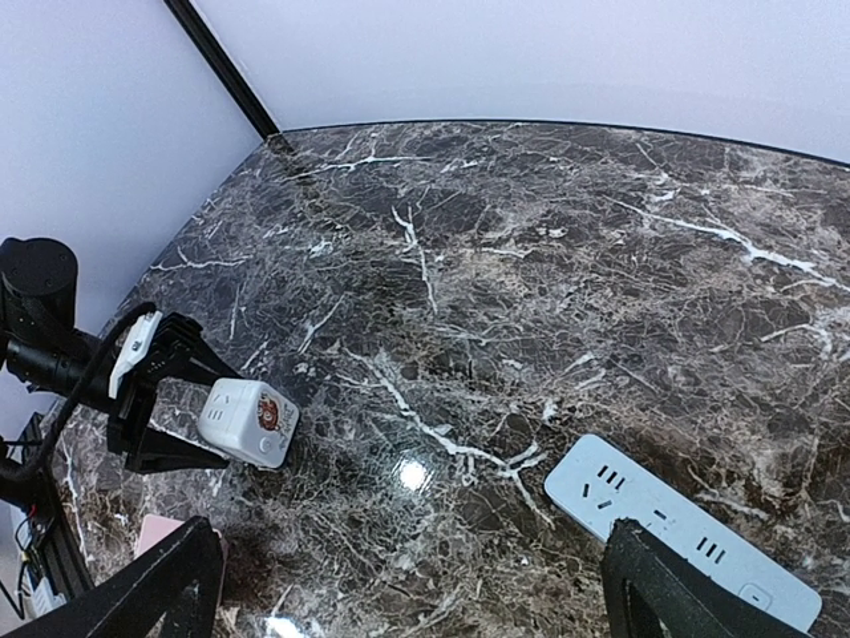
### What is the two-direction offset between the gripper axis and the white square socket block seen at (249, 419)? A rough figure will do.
122 millimeters left, then 116 millimeters down

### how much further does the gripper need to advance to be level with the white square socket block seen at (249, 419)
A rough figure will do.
about 192 millimeters

